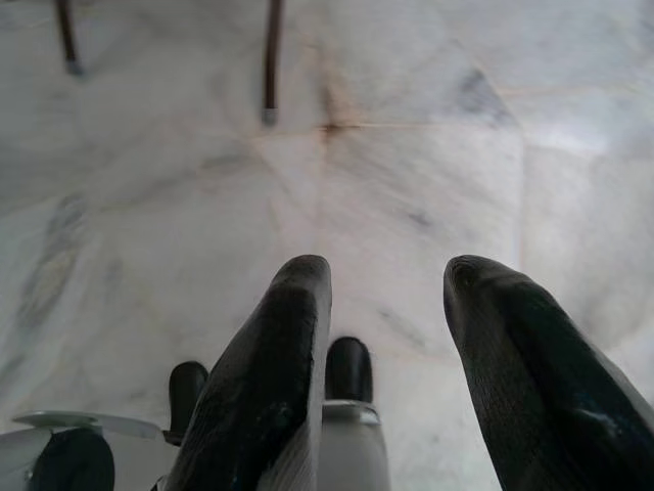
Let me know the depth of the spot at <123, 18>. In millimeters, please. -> approximately 855 mm
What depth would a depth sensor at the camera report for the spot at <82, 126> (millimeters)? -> approximately 845 mm
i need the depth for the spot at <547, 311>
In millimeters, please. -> approximately 66 mm
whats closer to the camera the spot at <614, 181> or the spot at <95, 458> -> the spot at <95, 458>
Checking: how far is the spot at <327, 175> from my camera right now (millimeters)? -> approximately 717 mm
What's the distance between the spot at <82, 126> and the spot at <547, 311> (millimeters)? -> approximately 970 mm
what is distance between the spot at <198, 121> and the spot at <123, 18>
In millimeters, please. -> approximately 283 mm
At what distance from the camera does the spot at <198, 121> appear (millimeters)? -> approximately 812 mm
